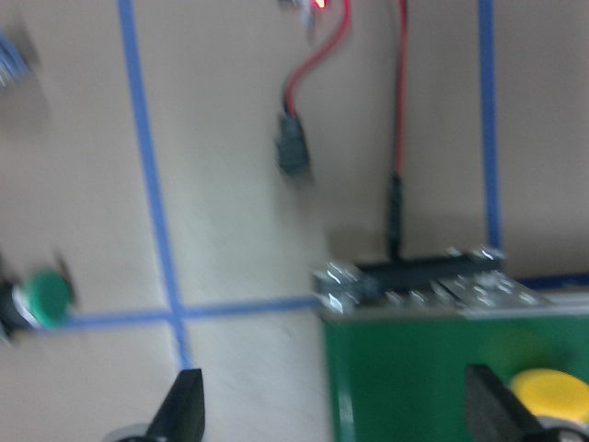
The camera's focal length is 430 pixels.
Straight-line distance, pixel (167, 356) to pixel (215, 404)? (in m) approx. 0.053 metres
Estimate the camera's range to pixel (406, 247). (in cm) approx. 31.3 centimetres
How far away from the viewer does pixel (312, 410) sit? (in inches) approx. 13.1 inches
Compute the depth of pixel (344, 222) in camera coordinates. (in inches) approx. 12.2 inches
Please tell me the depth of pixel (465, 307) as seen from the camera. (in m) approx. 0.251 metres
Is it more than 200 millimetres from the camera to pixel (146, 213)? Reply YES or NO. YES
